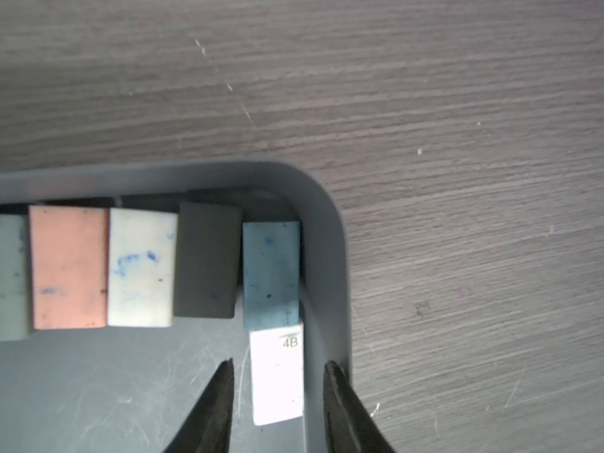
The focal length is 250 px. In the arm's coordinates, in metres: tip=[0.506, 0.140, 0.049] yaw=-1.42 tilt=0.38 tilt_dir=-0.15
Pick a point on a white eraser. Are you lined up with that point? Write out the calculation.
White eraser: pixel (276, 376)
Going straight down, the gripper lands at: (282, 345)
Gap right in the picture: about -0.002 m
Gap up in the picture: about -0.015 m
Picture right, in the arm's axes = (cos(yaw), sin(yaw)) = (cos(-1.42), sin(-1.42)) = (0.150, -0.989)
Picture up, in the arm's axes = (-sin(yaw), cos(yaw)) = (0.989, 0.150)
Move = gap right * picture right + gap up * picture up = -0.002 * (0.150, -0.989) + (-0.015) * (0.989, 0.150) = (-0.015, 0.000) m
New position = tip + move = (0.506, 0.140) + (-0.015, 0.000) = (0.491, 0.140) m
Length of the move = sqrt((-0.015)^2 + 0.000^2) = 0.015 m
Lined up (within 0.02 m)? 0.015 < 0.02, so yes
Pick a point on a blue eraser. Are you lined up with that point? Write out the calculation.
Blue eraser: pixel (271, 270)
Going straight down, the gripper lands at: (282, 345)
Gap right in the picture: about -0.005 m
Gap up in the picture: about 0.032 m
Picture right, in the arm's axes = (cos(yaw), sin(yaw)) = (cos(-1.42), sin(-1.42)) = (0.150, -0.989)
Picture up, in the arm's axes = (-sin(yaw), cos(yaw)) = (0.989, 0.150)
Move = gap right * picture right + gap up * picture up = -0.005 * (0.150, -0.989) + 0.032 * (0.989, 0.150) = (0.031, 0.010) m
New position = tip + move = (0.506, 0.140) + (0.031, 0.010) = (0.537, 0.150) m
Length of the move = sqrt(0.031^2 + 0.010^2) = 0.033 m
Lined up (within 0.02 m)? 0.033 >= 0.02, so no
